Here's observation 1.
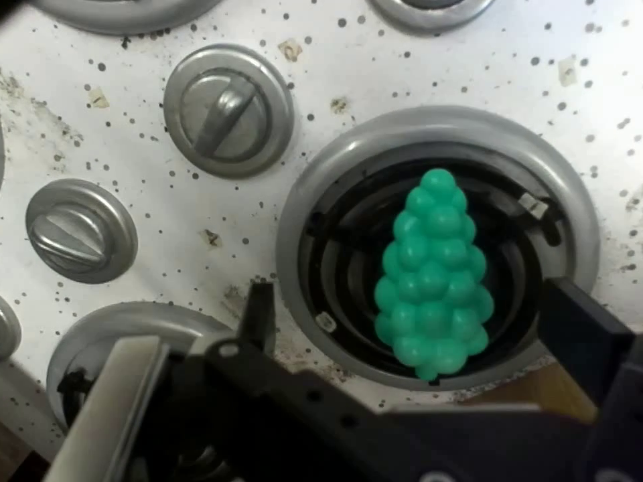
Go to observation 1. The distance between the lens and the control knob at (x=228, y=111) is 18.4 centimeters.
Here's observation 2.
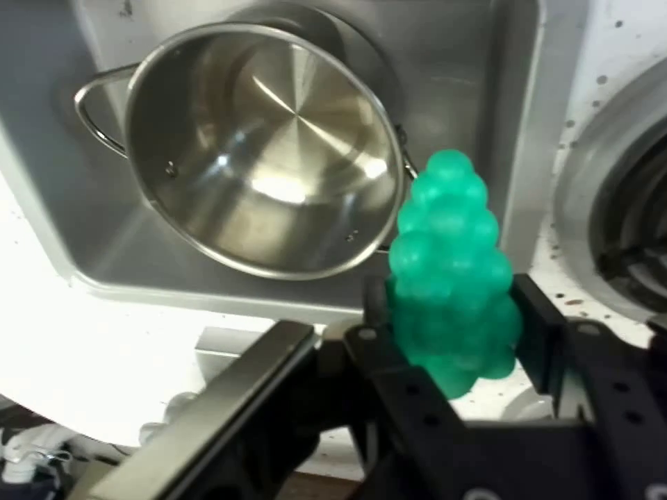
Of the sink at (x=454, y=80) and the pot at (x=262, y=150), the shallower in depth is the sink.
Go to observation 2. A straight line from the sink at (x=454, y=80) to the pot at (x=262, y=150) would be 10.7 centimeters long.
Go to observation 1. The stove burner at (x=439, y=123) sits 18.6 centimeters from the camera.
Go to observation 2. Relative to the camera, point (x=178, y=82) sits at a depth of 23.7 centimeters.
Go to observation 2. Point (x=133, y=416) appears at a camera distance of 41.7 centimeters.
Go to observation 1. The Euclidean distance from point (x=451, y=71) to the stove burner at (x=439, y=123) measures 2.0 centimeters.
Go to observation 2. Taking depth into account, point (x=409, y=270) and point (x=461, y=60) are 13.6 centimeters apart.
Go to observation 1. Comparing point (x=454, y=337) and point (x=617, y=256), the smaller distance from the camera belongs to point (x=454, y=337).
